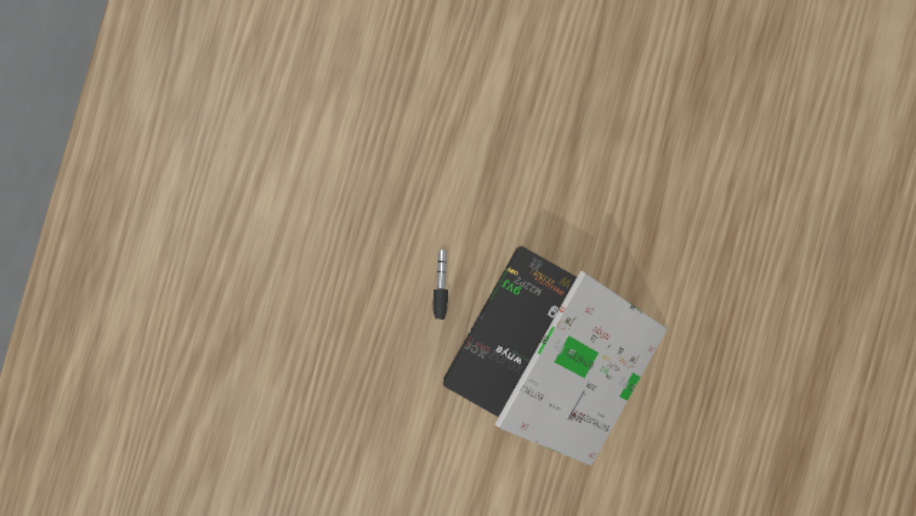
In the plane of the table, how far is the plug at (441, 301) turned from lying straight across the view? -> around 87°
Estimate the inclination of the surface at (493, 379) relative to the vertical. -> around 90°
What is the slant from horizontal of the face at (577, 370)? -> around 46°
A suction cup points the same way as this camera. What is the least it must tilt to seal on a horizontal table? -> around 1°
